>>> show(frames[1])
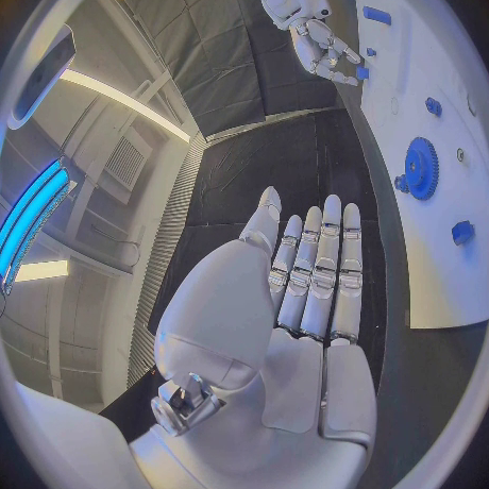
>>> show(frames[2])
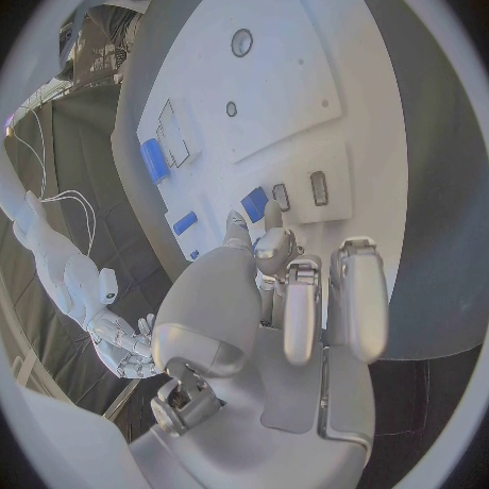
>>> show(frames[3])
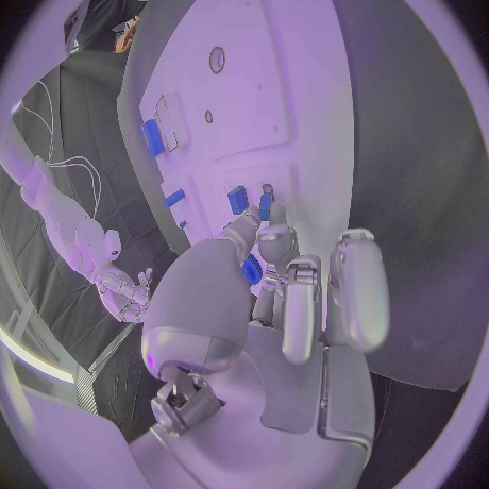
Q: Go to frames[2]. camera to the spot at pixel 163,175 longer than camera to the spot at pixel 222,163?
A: yes
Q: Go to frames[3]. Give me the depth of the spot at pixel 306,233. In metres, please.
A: approx. 0.14 m
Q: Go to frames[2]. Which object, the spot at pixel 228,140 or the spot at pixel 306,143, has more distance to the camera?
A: the spot at pixel 228,140
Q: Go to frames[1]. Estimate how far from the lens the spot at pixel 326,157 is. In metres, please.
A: approx. 0.72 m
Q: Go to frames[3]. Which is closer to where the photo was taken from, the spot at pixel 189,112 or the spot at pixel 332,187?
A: the spot at pixel 332,187
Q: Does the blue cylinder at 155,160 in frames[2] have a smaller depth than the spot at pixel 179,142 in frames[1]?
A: yes
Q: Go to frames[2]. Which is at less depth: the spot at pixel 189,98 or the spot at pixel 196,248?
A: the spot at pixel 189,98
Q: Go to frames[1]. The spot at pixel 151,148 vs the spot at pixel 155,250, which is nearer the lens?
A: the spot at pixel 155,250
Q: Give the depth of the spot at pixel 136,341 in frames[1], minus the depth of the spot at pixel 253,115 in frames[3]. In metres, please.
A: 1.03 m
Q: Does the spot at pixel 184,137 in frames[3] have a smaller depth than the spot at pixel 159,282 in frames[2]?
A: yes
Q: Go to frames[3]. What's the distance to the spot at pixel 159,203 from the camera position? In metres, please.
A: approx. 0.47 m
